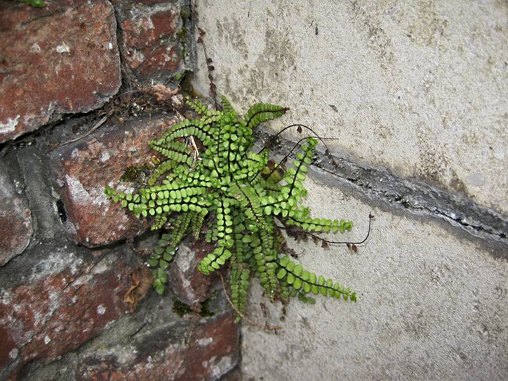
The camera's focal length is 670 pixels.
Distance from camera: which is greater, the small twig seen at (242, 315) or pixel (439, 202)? The small twig seen at (242, 315).
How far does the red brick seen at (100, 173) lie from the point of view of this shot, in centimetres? 46.0 cm.
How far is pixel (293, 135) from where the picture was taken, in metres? 0.473 m.
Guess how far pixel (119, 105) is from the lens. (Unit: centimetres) 47.6 cm.
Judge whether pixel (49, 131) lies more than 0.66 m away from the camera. No.
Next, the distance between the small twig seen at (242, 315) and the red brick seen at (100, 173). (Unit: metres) 0.149 m.
